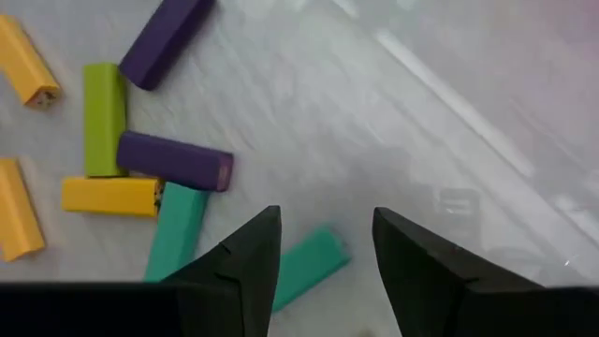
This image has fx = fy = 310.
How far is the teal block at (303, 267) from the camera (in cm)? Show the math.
Actual size ≈ 2.4 cm
Edge pixels: (290, 249), (315, 285)
Size in pixels = √((315 − 290)² + (285 − 249)²) = 44 px
Depth = focal length × actual size / size in pixels = 310 × 2.4 / 44 = 16.9 cm
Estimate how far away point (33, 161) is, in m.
0.240
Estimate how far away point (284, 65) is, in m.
0.187
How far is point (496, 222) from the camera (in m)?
0.157
